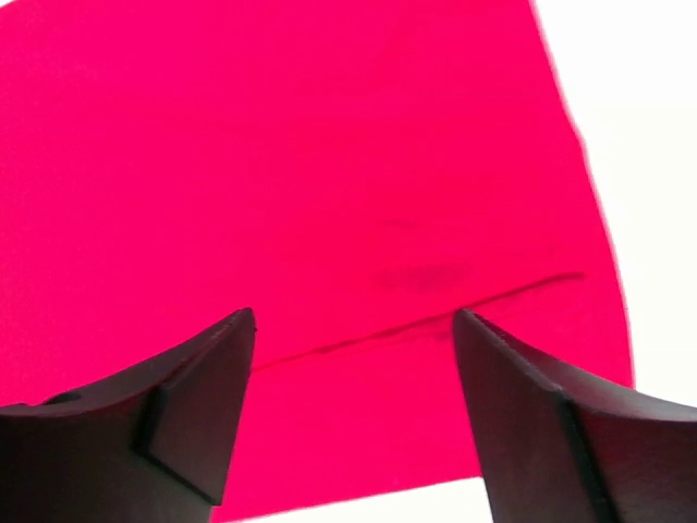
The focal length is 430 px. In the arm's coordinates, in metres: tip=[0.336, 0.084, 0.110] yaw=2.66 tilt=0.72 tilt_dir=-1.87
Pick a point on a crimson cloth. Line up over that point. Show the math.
Crimson cloth: at (327, 174)
Going straight down, the gripper lands at: (381, 272)
Gap right in the image ≈ -0.030 m
Gap up in the image ≈ 0.053 m
Image right, in the arm's axes = (cos(yaw), sin(yaw)) = (cos(2.66), sin(2.66)) = (-0.886, 0.463)
Image up, in the arm's axes = (-sin(yaw), cos(yaw)) = (-0.463, -0.886)
Move = gap right * image right + gap up * image up = -0.030 * (-0.886, 0.463) + 0.053 * (-0.463, -0.886) = (0.002, -0.061) m
Goal = tip + move = (0.336, 0.084) + (0.002, -0.061) = (0.338, 0.023) m
Distance to move = sqrt(0.002^2 + (-0.061)^2) = 0.061 m
Lined up before moving (within 0.02 m)? 0.061 >= 0.02, so no
